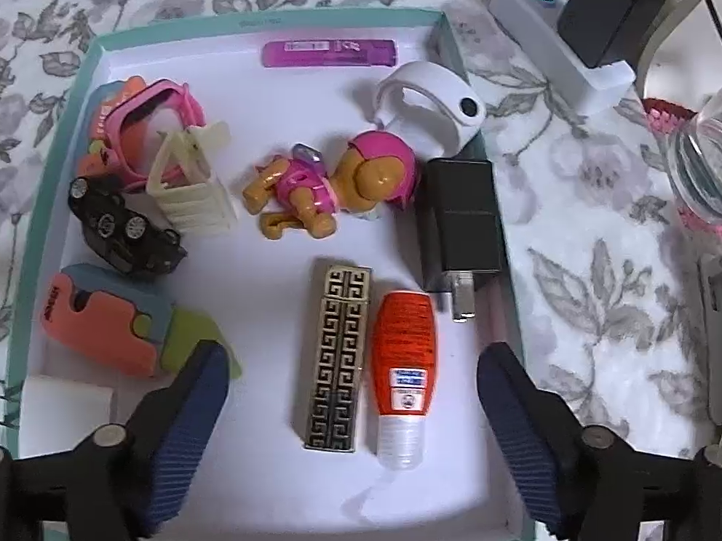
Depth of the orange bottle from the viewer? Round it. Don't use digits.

eighteen centimetres

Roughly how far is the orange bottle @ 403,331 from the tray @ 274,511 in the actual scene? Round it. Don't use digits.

ten centimetres

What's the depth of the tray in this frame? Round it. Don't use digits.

sixteen centimetres

